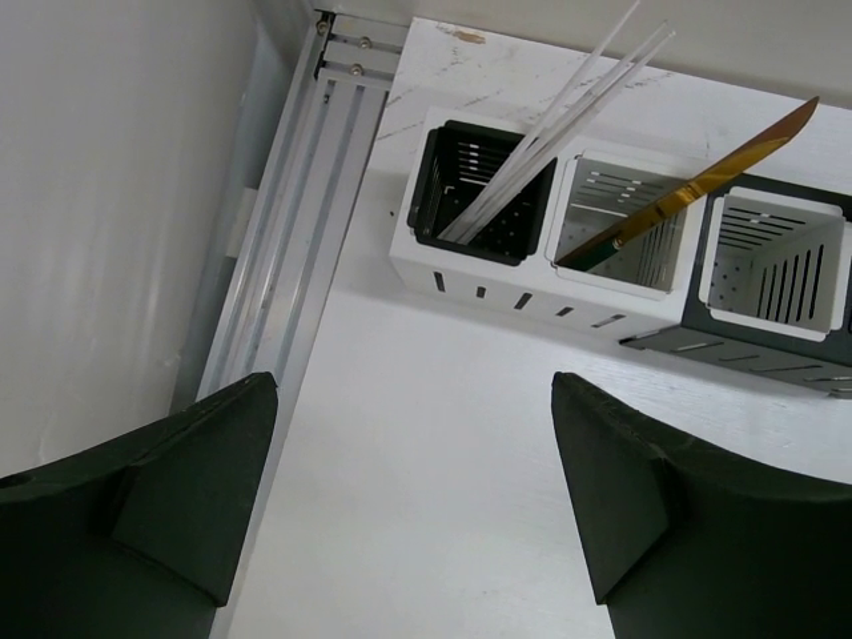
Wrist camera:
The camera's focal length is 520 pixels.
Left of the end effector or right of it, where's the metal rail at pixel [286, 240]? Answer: left
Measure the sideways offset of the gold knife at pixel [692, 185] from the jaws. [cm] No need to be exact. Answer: 17 cm right
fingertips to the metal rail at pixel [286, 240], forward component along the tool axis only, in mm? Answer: approx. 296 mm
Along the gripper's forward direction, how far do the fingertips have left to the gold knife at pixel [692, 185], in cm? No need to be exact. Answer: approx. 18 cm
